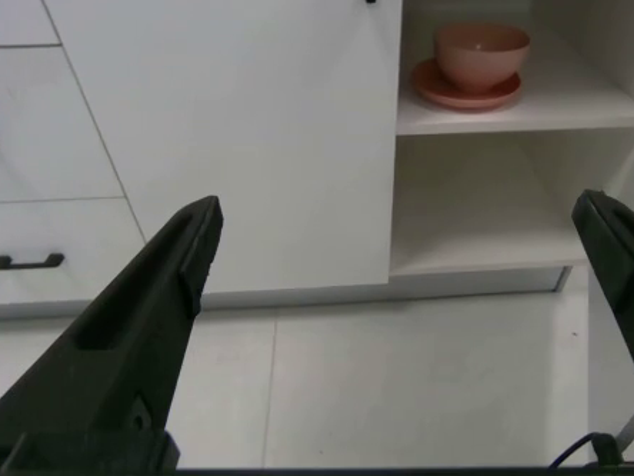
| closer to viewer the point at column 546, row 260 vs the point at column 510, row 3 | the point at column 546, row 260 |
| the point at column 63, row 312 or the point at column 276, row 200 nearer camera | the point at column 276, row 200 |
| lens-to-bowl at column 483, row 56 distance | 0.62 m |
| the point at column 82, row 82 depth estimate | 0.59 m |
